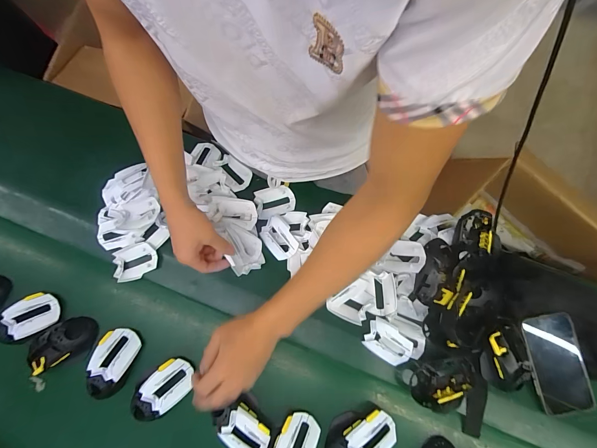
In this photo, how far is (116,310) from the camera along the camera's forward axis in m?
0.554

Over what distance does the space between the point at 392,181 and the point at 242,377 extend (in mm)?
305

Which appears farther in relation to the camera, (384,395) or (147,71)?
(384,395)

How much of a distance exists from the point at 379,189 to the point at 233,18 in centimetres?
20.7

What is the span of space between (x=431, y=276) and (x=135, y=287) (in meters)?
0.541

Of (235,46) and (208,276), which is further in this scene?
(208,276)

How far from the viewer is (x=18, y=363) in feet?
2.371

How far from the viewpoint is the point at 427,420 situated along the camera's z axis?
492mm

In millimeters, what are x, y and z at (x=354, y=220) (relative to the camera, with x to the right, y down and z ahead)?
(65, -4, 339)

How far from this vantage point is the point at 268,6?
23.0cm

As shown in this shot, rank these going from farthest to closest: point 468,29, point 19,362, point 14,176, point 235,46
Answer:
point 19,362, point 14,176, point 235,46, point 468,29

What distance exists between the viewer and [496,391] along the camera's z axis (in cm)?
49.2

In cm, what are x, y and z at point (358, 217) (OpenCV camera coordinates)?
(6.8, -0.7, 33.7)

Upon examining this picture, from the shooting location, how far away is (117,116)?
0.754 metres

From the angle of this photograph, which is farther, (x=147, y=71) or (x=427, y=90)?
(x=147, y=71)

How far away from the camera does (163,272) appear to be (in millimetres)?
543

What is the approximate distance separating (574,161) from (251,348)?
1.752 meters

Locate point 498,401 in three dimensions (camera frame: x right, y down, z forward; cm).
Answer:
(33.1, 29.4, 48.9)

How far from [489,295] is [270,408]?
0.420 m

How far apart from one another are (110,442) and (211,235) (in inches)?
26.18

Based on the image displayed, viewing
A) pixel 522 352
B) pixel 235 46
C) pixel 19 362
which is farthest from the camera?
pixel 19 362

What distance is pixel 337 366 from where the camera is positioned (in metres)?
0.549

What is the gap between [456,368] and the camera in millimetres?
492
